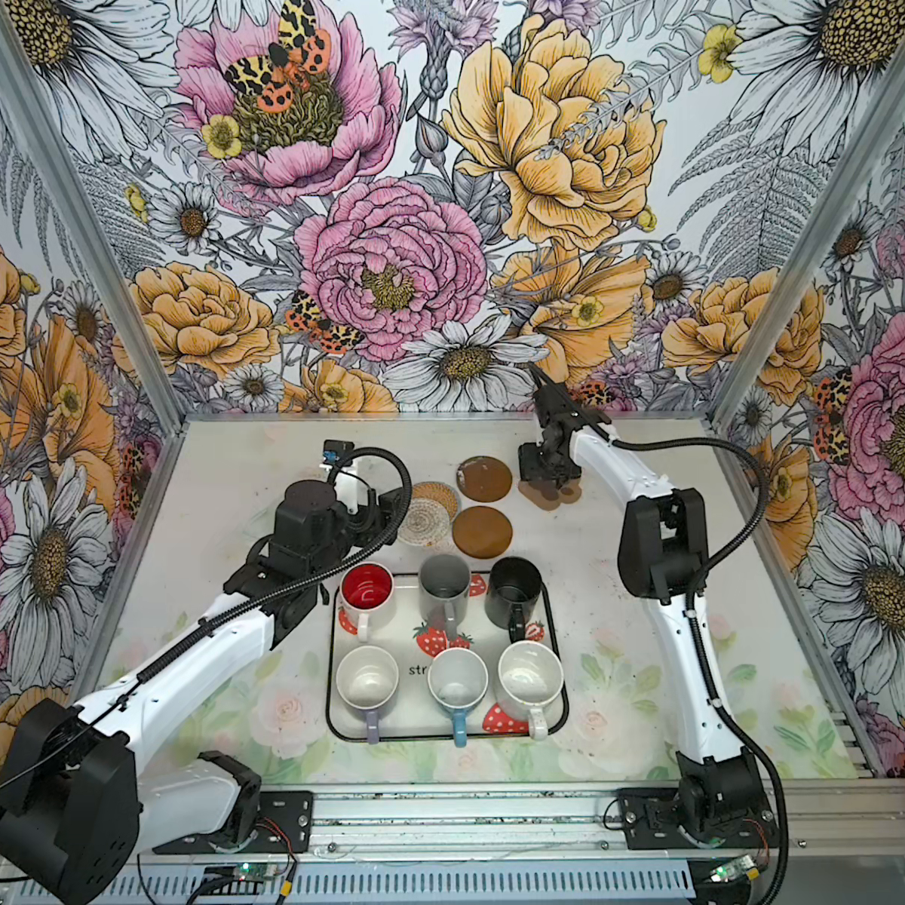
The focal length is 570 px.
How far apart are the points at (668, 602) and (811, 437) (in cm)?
54.0
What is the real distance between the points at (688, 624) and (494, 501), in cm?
47.8
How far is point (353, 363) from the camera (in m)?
1.186
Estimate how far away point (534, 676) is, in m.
0.865
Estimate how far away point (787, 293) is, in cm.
103.8
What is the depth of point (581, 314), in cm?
110.1
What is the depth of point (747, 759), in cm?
66.8
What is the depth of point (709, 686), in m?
0.671
